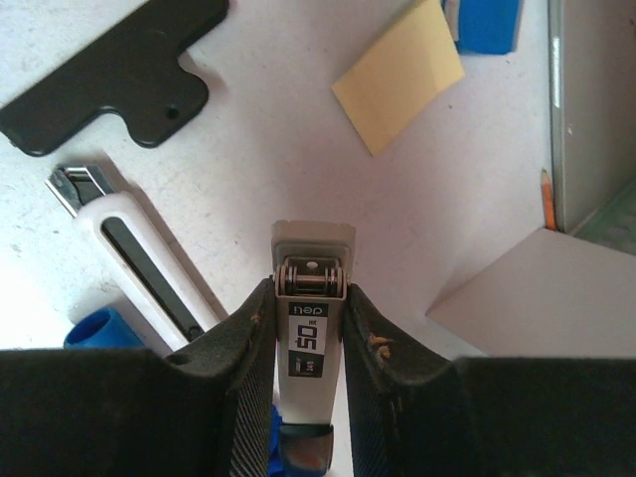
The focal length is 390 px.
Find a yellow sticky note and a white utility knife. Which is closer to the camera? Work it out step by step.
Yellow sticky note: at (397, 78), depth: about 22.0 cm
White utility knife: at (139, 252), depth: about 17.6 cm
Compare the depths: 17.6 < 22.0
Closer: white utility knife
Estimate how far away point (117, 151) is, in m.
0.167
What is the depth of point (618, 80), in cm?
32.1
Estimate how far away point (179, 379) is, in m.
0.043
